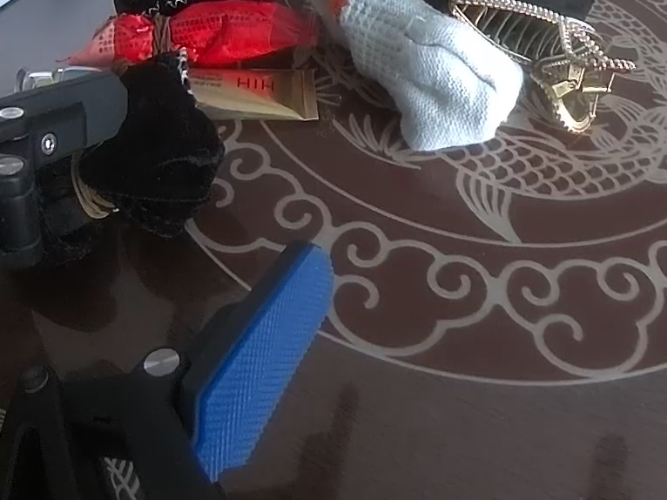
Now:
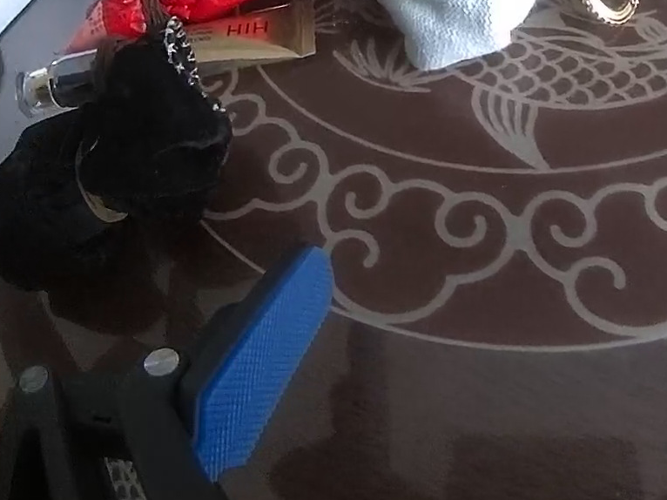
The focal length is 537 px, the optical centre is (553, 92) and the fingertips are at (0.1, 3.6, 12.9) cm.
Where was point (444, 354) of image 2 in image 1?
[434, 383]
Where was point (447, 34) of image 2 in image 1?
[446, 123]
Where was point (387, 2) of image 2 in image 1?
[392, 86]
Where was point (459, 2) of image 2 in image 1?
[462, 98]
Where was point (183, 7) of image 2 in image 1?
[192, 50]
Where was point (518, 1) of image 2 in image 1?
[506, 104]
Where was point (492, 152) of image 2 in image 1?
[474, 224]
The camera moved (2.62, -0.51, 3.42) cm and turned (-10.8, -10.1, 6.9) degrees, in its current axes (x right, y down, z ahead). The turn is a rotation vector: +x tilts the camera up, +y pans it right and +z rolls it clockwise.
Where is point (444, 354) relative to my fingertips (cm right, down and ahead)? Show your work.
Match in image 1: (434, 383)
Lens distortion: large, but it mostly cancels out here
Without the rotation = (434, 383) rotated by (10.8, 10.1, -6.9) degrees = (562, 265)
Disparity in x = 562 − 444 = 118 px
Pixels from centre = 562 − 553 = 9 px
Depth = (focal length × move right − pixels from centre × move ahead) ÷ disparity = (537 × 2.62 − 9 × 3.42) ÷ 118 = (1406.94 − 30.78) ÷ 118 = 1376.16 ÷ 118 = 11.7 cm
Right of the camera ≈ -2.7 cm
Down from the camera ≈ 6.3 cm
Offset = (right, down, depth) − fingertips = (-2.7, 6.3, 11.7) − (0.1, 3.6, 12.9) = (-2.8, 2.7, -1.2) cm
Would closing now pinch that exact spot? no
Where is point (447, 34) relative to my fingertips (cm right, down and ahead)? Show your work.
Match in image 1: (446, 123)
Lens distortion: small
Without the rotation = (446, 123) rotated by (10.8, 10.1, -6.9) degrees = (540, 29)
Disparity in x = 540 − 447 = 93 px
Pixels from centre = 540 − 553 = -13 px
Depth = (focal length × move right − pixels from centre × move ahead) ÷ disparity = (537 × 2.62 − (-13) × 3.42) ÷ 93 = (1406.94 − (-44.46)) ÷ 93 = 1451.4 ÷ 93 = 15.6 cm
Right of the camera = (x − centre x) × depth ÷ focal length = (447 − 553) × 15.6 ÷ 537 = -3.1 cm
Down from the camera = (y − centre y) × depth ÷ focal length = (34 − 92) × 15.6 ÷ 537 = -1.7 cm
Offset = (right, down, depth) − fingertips = (-3.1, -1.7, 15.6) − (0.1, 3.6, 12.9) = (-3.2, -5.3, 2.7) cm
Would closing now pinch that exact spot? no
